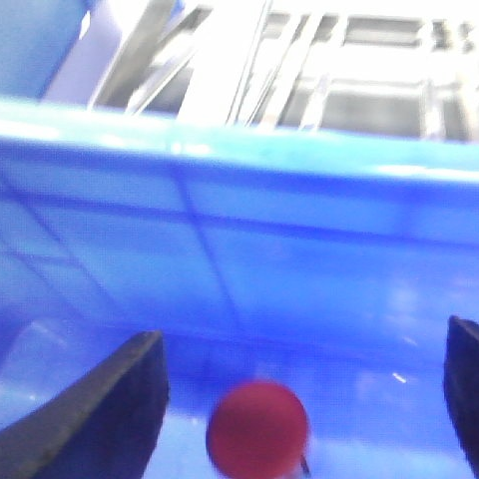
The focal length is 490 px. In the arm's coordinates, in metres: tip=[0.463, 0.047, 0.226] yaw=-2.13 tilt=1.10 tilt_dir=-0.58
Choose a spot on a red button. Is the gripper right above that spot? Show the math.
Red button: at (256, 428)
Where the gripper would land: (303, 475)
Offset right in the picture ≈ -0.018 m
Offset up in the picture ≈ 0.016 m
Picture right, in the arm's axes = (cos(yaw), sin(yaw)) = (cos(-2.13), sin(-2.13)) = (-0.531, -0.848)
Picture up, in the arm's axes = (-sin(yaw), cos(yaw)) = (0.848, -0.531)
Move = offset right × picture right + offset up × picture up = -0.018 × (-0.531, -0.848) + 0.016 × (0.848, -0.531) = (0.023, 0.007) m
New position = tip + move = (0.463, 0.047) + (0.023, 0.007) = (0.486, 0.054) m
Length of the move = √(0.023² + 0.007²) = 0.024 m
Lined up (within 0.02 m)? 0.024 ≥ 0.02, so no
